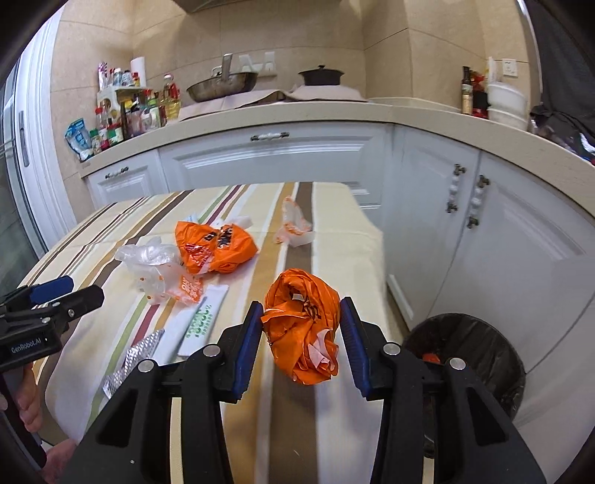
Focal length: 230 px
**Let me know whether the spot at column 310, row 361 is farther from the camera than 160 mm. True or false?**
false

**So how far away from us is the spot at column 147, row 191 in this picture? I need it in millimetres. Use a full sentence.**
The depth of the spot at column 147, row 191 is 668 mm.

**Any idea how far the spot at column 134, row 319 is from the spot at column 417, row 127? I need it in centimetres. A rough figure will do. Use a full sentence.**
In the real scene, the spot at column 134, row 319 and the spot at column 417, row 127 are separated by 71 cm, point to point.

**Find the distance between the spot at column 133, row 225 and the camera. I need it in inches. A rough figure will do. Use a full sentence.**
The z-distance from the camera to the spot at column 133, row 225 is 15 in.

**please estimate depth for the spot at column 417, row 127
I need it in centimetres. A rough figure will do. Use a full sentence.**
From the lens, the spot at column 417, row 127 is about 49 cm away.

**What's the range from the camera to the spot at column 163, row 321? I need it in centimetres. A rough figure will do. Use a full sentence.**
The spot at column 163, row 321 sits 18 cm from the camera.

